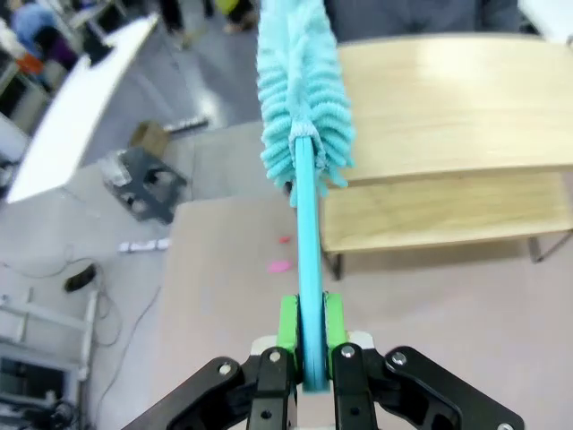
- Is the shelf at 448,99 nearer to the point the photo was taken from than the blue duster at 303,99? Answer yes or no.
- no
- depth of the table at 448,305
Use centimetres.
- Estimated at 52.2 cm.
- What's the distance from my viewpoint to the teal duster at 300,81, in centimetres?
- About 18.3 cm from the camera.
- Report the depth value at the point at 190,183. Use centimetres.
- It's about 206.9 cm away.
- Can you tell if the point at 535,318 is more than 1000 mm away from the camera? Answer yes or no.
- no
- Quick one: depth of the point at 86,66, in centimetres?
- Maybe 156.5 cm.
